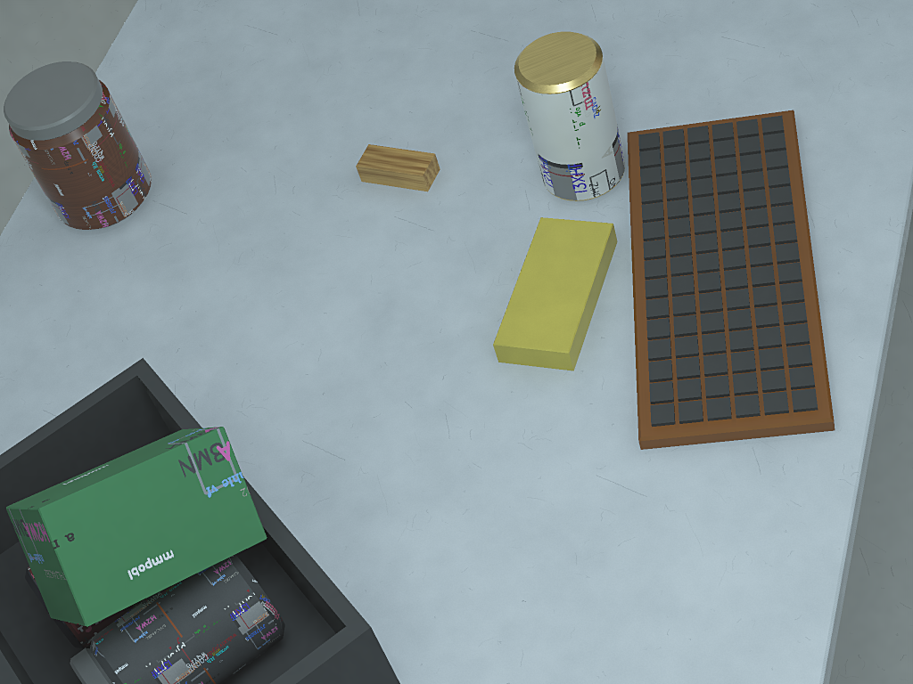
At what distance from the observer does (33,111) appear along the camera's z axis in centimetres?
134.7

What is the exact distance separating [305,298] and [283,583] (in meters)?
0.260

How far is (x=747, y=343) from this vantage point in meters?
1.174

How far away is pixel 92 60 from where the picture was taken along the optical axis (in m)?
2.590

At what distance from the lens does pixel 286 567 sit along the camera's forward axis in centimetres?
112.9

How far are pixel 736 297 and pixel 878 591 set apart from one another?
2.113 ft

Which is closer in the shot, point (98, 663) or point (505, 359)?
point (98, 663)

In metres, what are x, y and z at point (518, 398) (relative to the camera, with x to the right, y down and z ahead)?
(0.044, 0.040, 1.210)

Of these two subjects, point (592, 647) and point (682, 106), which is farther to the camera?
point (682, 106)

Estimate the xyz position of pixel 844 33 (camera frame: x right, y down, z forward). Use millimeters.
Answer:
(314, -250, 1373)

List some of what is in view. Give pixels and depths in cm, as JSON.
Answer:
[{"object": "can", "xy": [571, 115], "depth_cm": 124.6}, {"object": "block", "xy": [398, 167], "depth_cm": 136.1}]

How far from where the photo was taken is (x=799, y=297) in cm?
119.0

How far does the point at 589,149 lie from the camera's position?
127.5 cm

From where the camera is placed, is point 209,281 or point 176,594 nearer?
point 176,594

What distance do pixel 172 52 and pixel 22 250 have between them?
249 mm

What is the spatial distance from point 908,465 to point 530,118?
2.490 feet

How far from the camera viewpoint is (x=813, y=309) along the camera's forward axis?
1184mm

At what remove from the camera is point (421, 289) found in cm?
129.8
